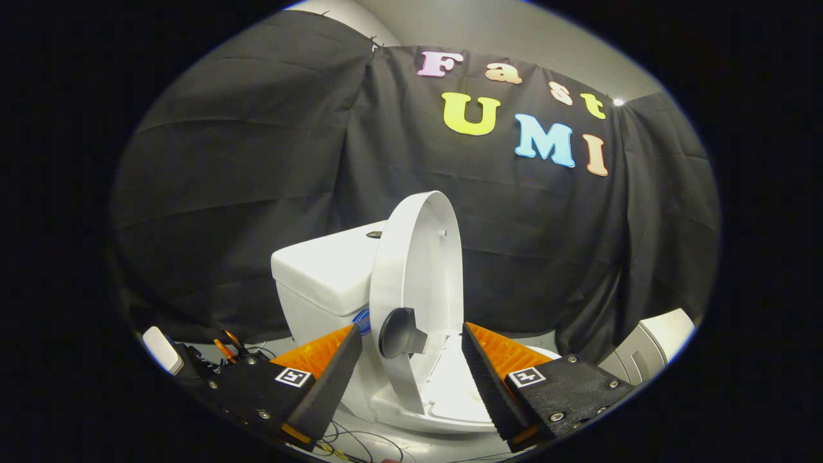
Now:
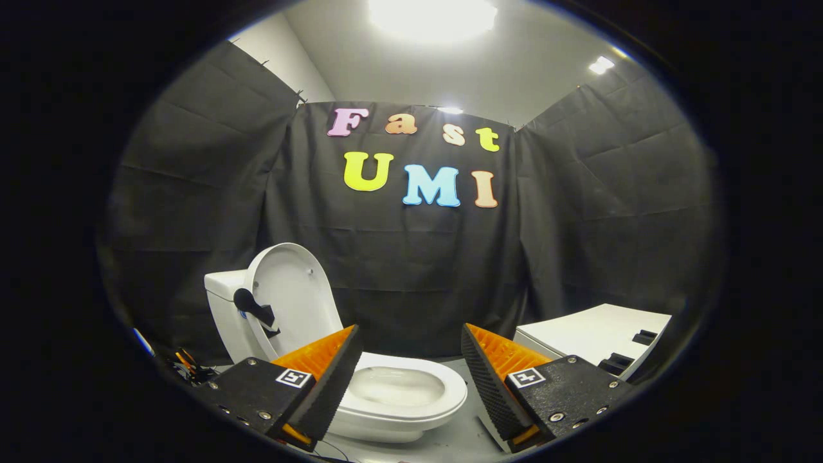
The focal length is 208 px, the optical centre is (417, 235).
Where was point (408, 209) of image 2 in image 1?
[520, 162]
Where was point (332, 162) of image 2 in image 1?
[428, 101]
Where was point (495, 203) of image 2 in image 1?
[606, 173]
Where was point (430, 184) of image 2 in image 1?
[544, 138]
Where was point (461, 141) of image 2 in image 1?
[569, 101]
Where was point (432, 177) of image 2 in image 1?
[546, 131]
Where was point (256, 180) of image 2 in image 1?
[334, 117]
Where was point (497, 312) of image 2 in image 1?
[583, 292]
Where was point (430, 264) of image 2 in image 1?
[538, 228]
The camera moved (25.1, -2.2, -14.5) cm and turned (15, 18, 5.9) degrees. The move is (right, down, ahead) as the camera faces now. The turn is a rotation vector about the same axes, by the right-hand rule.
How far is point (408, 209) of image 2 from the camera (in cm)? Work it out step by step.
Match in image 1: (520, 162)
Lens distortion: too large to triangulate
Estimated depth ≈ 130.2 cm
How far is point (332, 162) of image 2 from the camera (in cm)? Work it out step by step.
Match in image 1: (428, 101)
Lens distortion: too large to triangulate
Estimated depth ≈ 124.8 cm
